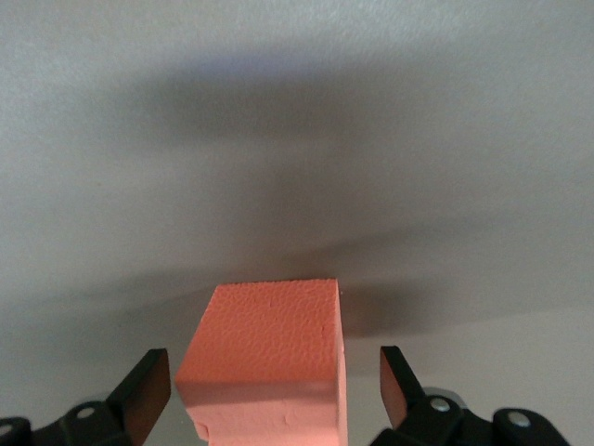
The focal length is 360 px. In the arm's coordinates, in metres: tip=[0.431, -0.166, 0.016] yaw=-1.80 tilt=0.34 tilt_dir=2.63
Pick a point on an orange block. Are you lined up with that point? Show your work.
Orange block: at (265, 358)
Spot straight below the gripper: (275, 355)
Error right in the picture ≈ 0.000 m
Error up in the picture ≈ 0.021 m
Picture right, in the arm's axes = (cos(yaw), sin(yaw)) = (cos(-1.80), sin(-1.80)) = (-0.227, -0.974)
Picture up, in the arm's axes = (-sin(yaw), cos(yaw)) = (0.974, -0.227)
Move = error right * picture right + error up * picture up = 0.000 * (-0.227, -0.974) + 0.021 * (0.974, -0.227) = (0.020, -0.005) m
Goal = tip + move = (0.431, -0.166) + (0.020, -0.005) = (0.451, -0.171) m
Distance to move = sqrt(0.020^2 + (-0.005)^2) = 0.021 m
Lined up (within 0.02 m)? 0.021 >= 0.02, so no
